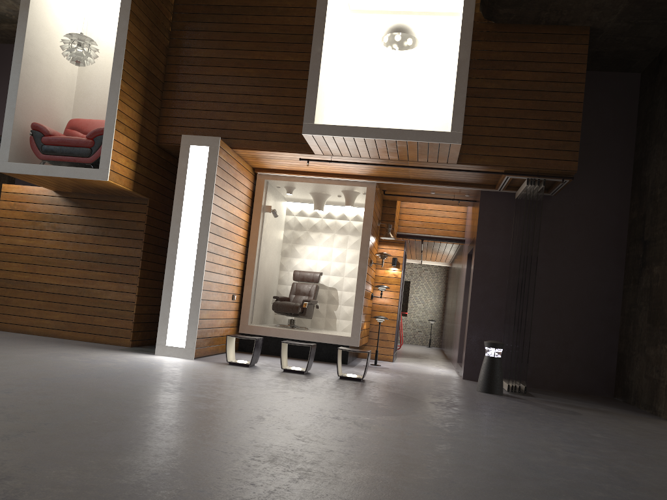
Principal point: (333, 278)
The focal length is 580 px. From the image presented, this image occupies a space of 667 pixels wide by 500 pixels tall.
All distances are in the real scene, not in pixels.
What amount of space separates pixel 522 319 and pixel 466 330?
4.81 ft

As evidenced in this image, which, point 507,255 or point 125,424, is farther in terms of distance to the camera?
point 507,255

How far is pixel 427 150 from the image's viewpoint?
7458 millimetres

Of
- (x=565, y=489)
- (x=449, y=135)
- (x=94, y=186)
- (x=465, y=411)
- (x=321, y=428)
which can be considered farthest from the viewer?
(x=94, y=186)

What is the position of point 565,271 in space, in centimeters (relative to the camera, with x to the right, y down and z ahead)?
(363, -11, 901)

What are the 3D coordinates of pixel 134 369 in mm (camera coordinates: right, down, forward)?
(-2182, 994, 6327)

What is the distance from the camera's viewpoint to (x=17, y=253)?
8.87 m

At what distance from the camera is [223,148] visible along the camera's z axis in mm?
8151

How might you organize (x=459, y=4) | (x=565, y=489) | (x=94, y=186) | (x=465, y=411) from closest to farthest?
1. (x=565, y=489)
2. (x=465, y=411)
3. (x=94, y=186)
4. (x=459, y=4)

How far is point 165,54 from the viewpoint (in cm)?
866

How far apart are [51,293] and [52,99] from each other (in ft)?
9.45

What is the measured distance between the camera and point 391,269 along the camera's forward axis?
10997 mm

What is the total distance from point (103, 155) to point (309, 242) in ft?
15.0

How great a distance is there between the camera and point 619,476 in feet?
12.6

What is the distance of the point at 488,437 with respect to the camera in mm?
4662

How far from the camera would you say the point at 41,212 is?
8889 millimetres

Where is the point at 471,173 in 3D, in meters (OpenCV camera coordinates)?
(2.00, -1.53, 8.39)

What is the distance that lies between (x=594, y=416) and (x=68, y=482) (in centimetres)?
573

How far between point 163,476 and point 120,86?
618cm

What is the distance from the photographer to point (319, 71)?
7377 millimetres

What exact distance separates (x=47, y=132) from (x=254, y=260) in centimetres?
355

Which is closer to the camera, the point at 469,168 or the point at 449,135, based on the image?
the point at 449,135

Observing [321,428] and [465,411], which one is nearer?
[321,428]
